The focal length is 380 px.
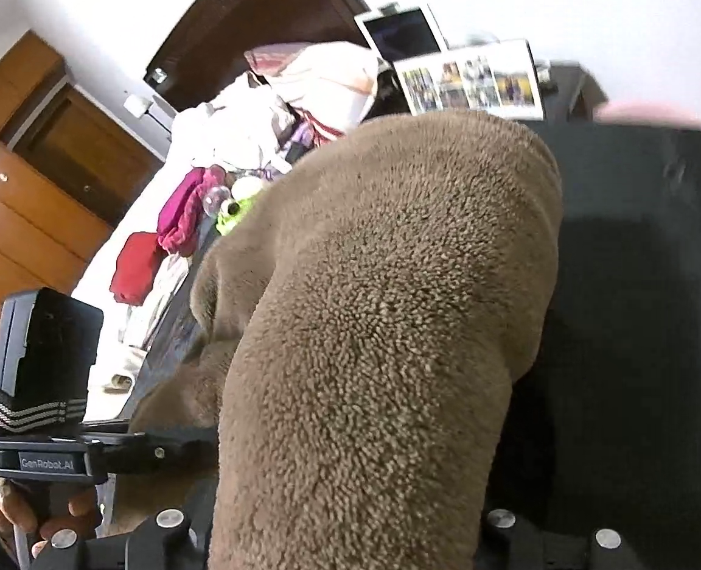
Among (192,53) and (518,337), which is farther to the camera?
(192,53)

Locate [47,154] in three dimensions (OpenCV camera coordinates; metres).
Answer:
(-2.863, -1.424, 2.617)

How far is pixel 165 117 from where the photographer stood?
2.280 metres

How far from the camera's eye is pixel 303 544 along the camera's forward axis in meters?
0.054

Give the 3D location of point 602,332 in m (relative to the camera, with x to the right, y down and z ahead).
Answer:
(0.142, 0.020, 0.176)

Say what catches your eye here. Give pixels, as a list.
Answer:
- dark sheet [683,285]

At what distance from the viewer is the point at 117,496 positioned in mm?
156

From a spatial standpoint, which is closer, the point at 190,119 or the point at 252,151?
the point at 252,151

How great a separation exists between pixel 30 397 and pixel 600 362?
287 millimetres

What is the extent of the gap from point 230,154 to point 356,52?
1.961 ft

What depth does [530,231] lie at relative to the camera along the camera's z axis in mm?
101

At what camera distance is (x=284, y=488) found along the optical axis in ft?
0.200

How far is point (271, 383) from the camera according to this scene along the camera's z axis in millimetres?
76

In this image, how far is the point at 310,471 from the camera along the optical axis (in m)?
0.062

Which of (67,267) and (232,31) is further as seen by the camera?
(67,267)

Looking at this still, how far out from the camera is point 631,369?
155 mm

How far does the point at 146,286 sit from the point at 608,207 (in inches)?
46.28

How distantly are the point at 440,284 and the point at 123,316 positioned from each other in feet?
4.038
